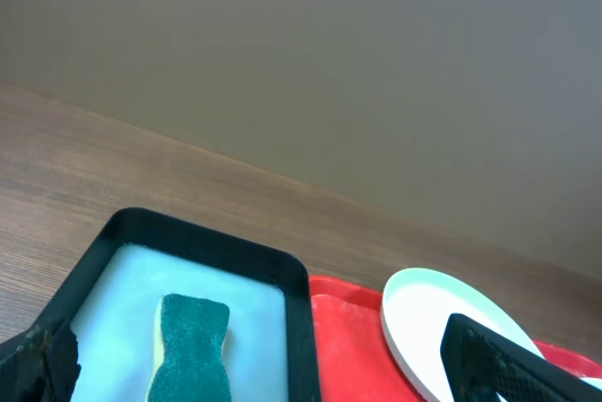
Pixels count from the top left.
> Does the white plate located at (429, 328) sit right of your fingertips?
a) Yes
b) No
a
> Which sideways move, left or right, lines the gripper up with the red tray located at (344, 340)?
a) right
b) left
a
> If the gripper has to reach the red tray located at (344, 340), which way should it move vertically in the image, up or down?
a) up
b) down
b
